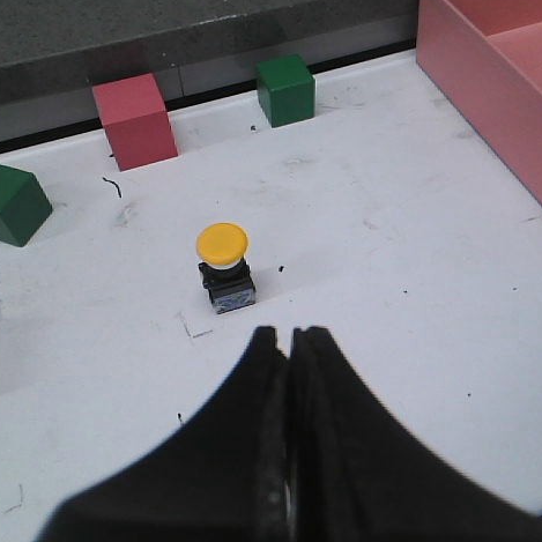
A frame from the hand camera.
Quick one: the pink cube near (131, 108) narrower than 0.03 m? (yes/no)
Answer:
no
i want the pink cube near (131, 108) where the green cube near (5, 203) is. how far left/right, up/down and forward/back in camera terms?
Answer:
0.088 m to the left, 0.092 m down and 0.052 m back
